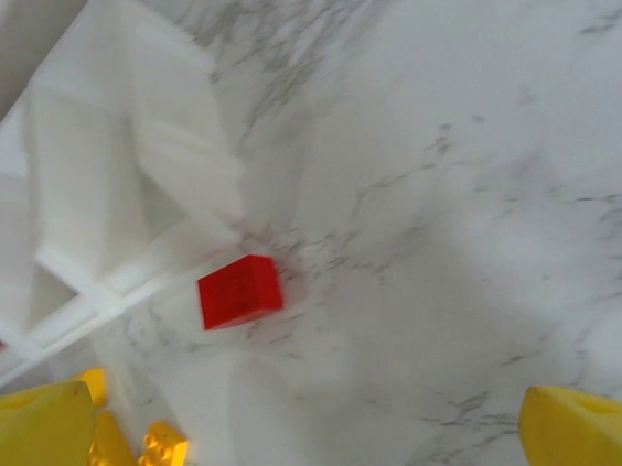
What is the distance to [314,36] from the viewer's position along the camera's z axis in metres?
0.266

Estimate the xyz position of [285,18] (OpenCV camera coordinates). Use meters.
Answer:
(-0.017, -0.141, 0.284)

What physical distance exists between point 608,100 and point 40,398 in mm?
208

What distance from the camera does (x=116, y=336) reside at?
1.147 ft

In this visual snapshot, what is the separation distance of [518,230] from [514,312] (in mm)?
34

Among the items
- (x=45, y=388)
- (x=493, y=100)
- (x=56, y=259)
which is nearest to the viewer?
(x=45, y=388)

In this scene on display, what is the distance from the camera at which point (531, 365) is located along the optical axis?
0.174m

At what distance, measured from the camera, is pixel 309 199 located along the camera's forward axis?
0.252 metres

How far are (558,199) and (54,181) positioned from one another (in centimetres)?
30.1

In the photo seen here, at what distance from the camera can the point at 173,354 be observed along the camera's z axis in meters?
0.304

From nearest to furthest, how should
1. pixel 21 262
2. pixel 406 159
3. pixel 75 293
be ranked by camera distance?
pixel 406 159
pixel 21 262
pixel 75 293

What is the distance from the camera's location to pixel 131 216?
1.089ft

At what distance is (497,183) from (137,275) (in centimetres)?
21.6

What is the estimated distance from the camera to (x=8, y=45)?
49.0cm

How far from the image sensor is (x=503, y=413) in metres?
0.178

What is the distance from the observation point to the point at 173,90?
0.268 m

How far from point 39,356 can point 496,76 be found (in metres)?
0.389

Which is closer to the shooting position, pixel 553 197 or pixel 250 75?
pixel 553 197

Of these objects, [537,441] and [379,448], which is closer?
[537,441]

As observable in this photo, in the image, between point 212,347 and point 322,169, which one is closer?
point 322,169

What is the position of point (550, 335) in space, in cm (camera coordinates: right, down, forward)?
(9.5, 4.1, 17.2)

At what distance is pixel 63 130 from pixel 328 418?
0.897 feet

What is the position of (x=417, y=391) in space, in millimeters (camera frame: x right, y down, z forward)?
(49, 73, 200)
